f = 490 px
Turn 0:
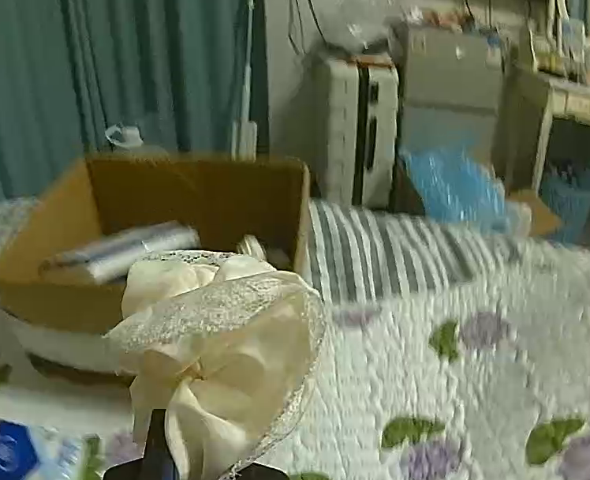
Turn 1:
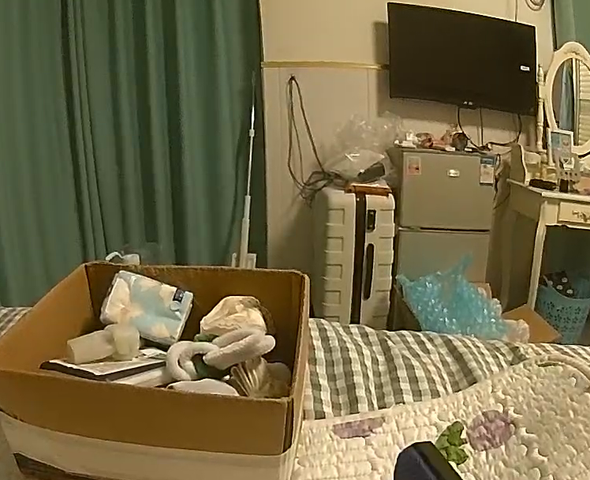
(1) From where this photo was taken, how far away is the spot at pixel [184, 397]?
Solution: It's about 0.9 ft away.
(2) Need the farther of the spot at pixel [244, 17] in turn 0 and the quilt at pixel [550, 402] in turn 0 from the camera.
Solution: The spot at pixel [244, 17] in turn 0 is deeper.
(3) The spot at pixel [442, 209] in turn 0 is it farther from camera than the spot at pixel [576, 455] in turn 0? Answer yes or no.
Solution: yes
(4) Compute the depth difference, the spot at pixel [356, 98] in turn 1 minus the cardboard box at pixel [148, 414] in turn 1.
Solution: By about 6.0 ft.
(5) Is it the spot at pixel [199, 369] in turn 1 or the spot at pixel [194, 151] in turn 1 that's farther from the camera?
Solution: The spot at pixel [194, 151] in turn 1, by depth.
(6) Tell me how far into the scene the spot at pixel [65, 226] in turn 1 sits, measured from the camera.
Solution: That's 6.8 ft.
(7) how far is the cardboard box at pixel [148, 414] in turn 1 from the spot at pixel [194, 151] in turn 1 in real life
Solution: Approximately 6.7 ft.
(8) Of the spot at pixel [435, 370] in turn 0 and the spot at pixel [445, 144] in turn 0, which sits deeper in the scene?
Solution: The spot at pixel [445, 144] in turn 0 is the more distant one.
